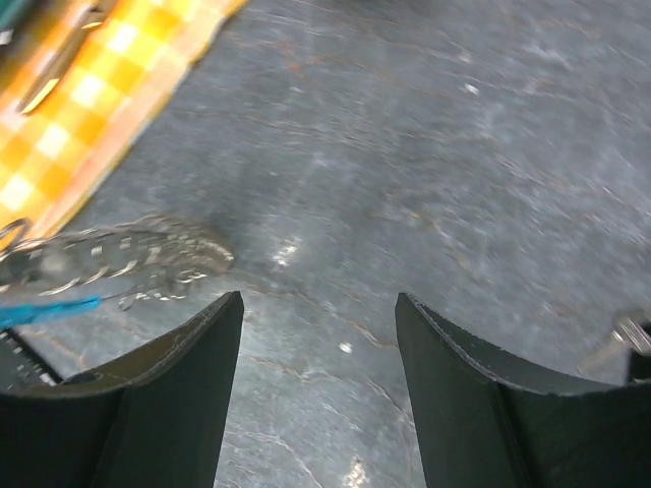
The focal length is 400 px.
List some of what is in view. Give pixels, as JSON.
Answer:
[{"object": "keyring", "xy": [122, 259]}]

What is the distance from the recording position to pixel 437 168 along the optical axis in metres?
0.278

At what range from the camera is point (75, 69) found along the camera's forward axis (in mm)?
337

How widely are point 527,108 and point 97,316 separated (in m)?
0.349

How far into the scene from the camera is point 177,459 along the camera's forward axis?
8.4cm

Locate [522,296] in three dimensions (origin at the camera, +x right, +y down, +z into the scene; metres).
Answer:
(0.128, 0.033, 0.255)

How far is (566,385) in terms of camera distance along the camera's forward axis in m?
0.064

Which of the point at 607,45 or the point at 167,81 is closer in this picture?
the point at 607,45

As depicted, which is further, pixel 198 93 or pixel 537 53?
pixel 198 93

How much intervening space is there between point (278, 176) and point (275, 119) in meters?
0.046

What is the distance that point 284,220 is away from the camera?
0.289 metres

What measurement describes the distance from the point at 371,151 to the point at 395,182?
1.13 inches

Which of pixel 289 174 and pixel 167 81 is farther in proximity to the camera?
pixel 167 81

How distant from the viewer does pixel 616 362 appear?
0.240 metres

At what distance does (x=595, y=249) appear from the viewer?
253mm

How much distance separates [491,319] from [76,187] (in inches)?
12.88

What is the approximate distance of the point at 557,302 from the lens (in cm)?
25.1

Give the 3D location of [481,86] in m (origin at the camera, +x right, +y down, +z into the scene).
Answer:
(0.113, -0.113, 0.282)
